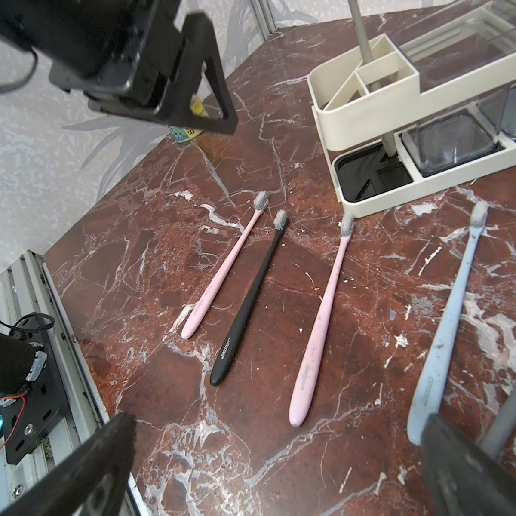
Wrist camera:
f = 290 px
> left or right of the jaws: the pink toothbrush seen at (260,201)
left
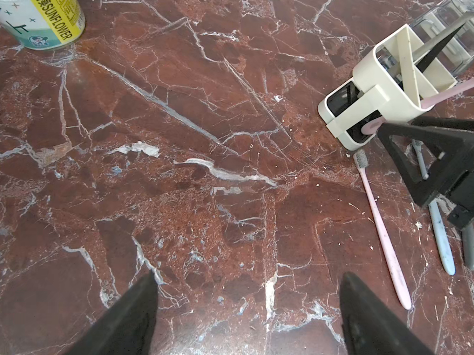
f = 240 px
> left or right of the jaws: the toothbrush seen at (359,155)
right
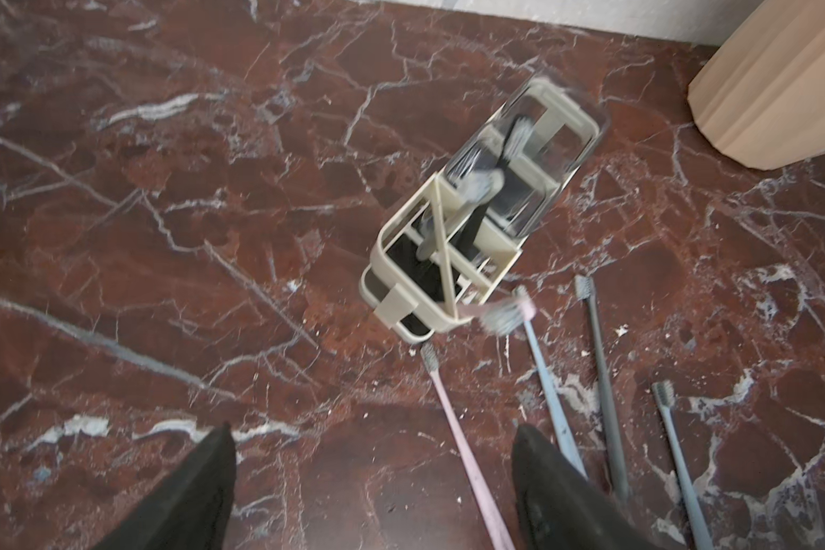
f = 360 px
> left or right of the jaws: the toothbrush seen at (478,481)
right
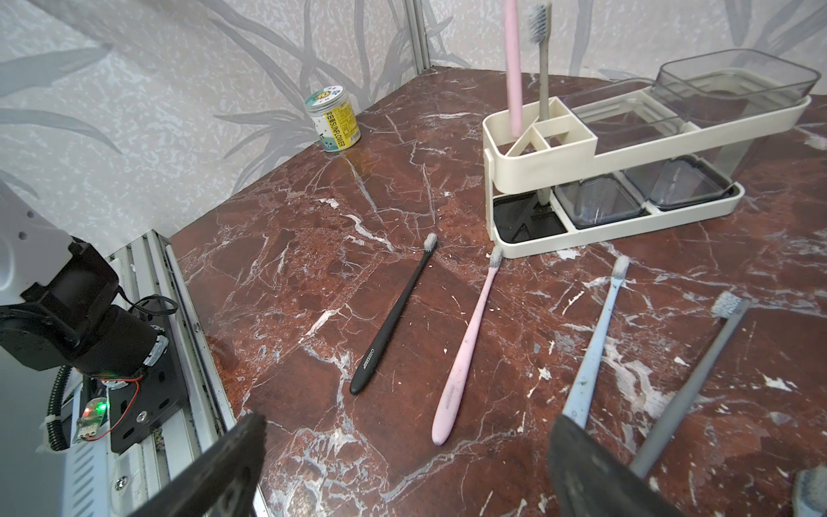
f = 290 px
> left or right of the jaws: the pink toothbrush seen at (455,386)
right
